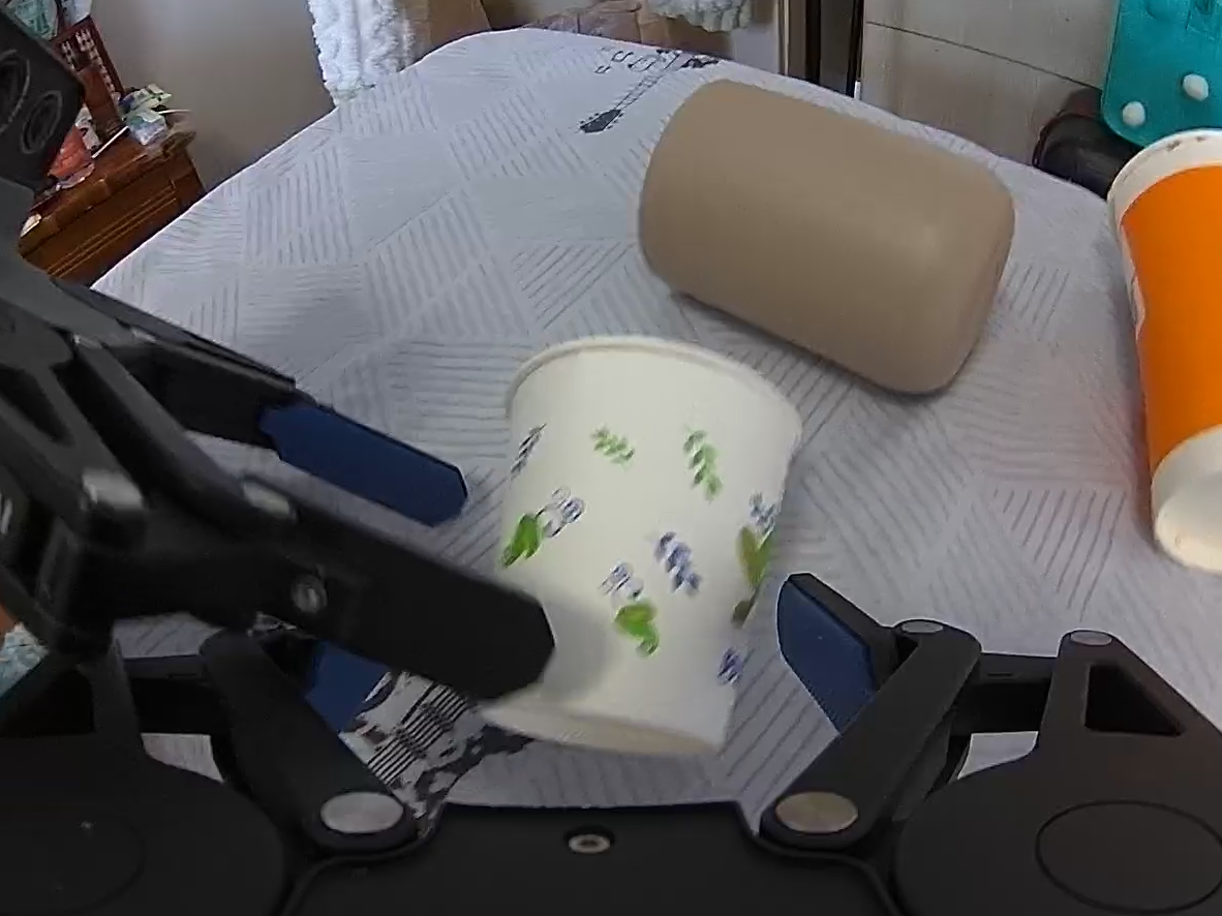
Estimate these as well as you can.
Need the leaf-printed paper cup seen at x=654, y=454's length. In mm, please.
81 mm

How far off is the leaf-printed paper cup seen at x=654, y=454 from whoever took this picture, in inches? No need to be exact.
6 in

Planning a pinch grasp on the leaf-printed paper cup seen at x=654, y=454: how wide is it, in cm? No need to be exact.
5 cm

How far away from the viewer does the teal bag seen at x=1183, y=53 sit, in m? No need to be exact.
0.47 m

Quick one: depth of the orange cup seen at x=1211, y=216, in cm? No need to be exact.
18 cm

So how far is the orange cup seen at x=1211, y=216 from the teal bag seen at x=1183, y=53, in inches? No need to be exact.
20 in

